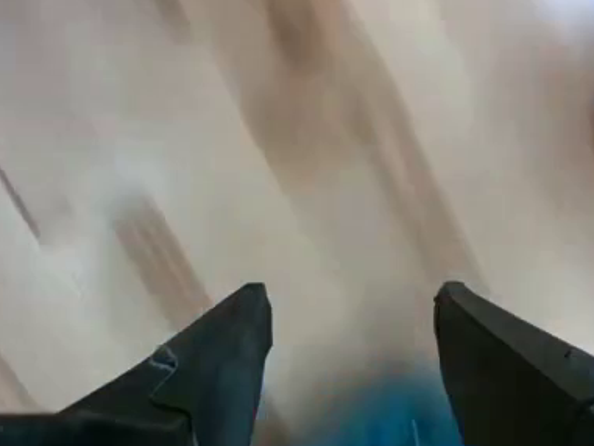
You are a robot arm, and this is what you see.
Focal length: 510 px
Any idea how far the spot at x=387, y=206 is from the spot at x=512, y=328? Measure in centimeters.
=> Around 12.3 centimeters.
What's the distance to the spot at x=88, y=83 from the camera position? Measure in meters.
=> Around 0.186 meters.
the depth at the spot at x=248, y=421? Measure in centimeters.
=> Around 8.8 centimeters.
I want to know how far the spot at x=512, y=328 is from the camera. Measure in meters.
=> Around 0.082 meters.
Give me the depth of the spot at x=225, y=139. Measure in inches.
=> Around 7.6 inches.
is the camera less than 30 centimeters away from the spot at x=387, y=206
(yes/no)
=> Yes.
